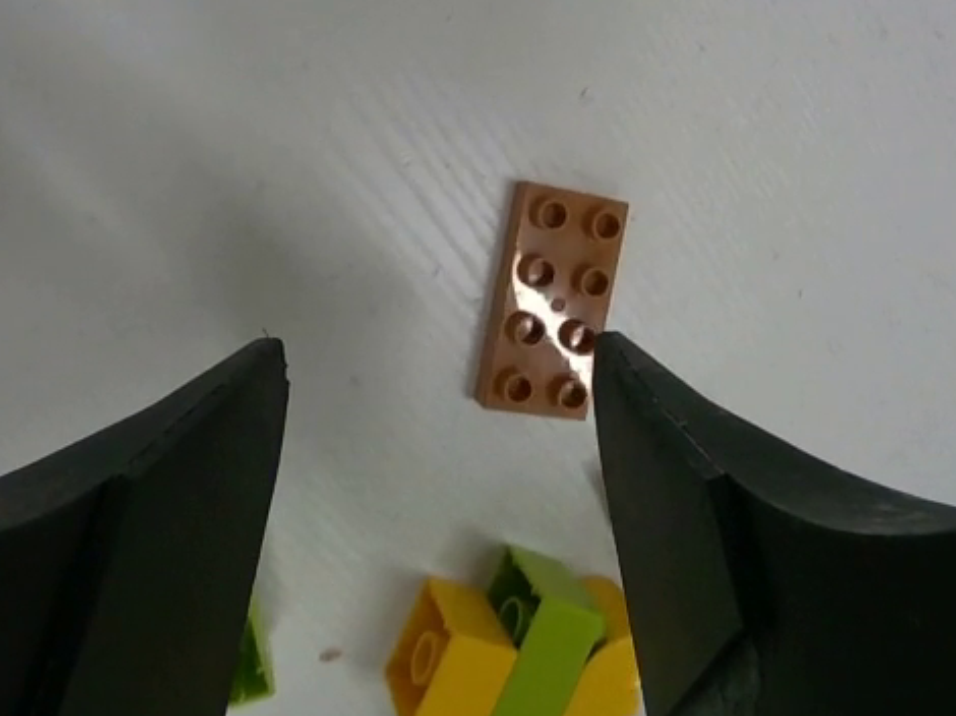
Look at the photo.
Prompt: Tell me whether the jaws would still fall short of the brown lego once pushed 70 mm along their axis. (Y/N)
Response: N

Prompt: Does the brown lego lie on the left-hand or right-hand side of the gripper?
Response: right

